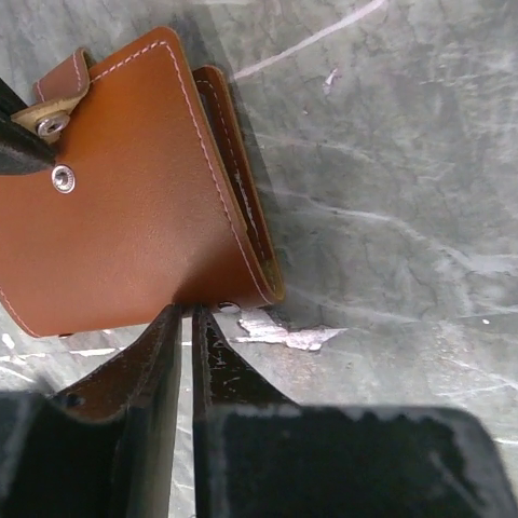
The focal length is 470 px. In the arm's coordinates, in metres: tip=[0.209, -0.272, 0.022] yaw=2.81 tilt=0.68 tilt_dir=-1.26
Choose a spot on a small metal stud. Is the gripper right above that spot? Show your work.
Small metal stud: pixel (54, 123)
Going straight down, the gripper lands at: (204, 302)
Offset right in the picture ≈ -0.035 m
Offset up in the picture ≈ 0.060 m
Picture right, in the arm's axes = (cos(yaw), sin(yaw)) = (cos(2.81), sin(2.81)) = (-0.946, 0.326)
Picture up, in the arm's axes = (-sin(yaw), cos(yaw)) = (-0.326, -0.946)
Move = offset right · picture right + offset up · picture up = -0.035 · (-0.946, 0.326) + 0.060 · (-0.326, -0.946) = (0.014, -0.068) m
Target = tip + move = (0.209, -0.272) + (0.014, -0.068) = (0.223, -0.340) m
Distance to move = √(0.014² + (-0.068)²) = 0.069 m
Lined up (within 0.02 m)? 0.069 ≥ 0.02, so no
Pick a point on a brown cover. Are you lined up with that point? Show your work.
Brown cover: pixel (130, 245)
Going straight down, the gripper lands at: (204, 302)
Offset right in the picture ≈ -0.018 m
Offset up in the picture ≈ 0.024 m
Picture right, in the arm's axes = (cos(yaw), sin(yaw)) = (cos(2.81), sin(2.81)) = (-0.946, 0.326)
Picture up, in the arm's axes = (-sin(yaw), cos(yaw)) = (-0.326, -0.946)
Move = offset right · picture right + offset up · picture up = -0.018 · (-0.946, 0.326) + 0.024 · (-0.326, -0.946) = (0.009, -0.029) m
Target = tip + move = (0.209, -0.272) + (0.009, -0.029) = (0.218, -0.301) m
Distance to move = √(0.009² + (-0.029)²) = 0.030 m
Lined up (within 0.02 m)? 0.030 ≥ 0.02, so no
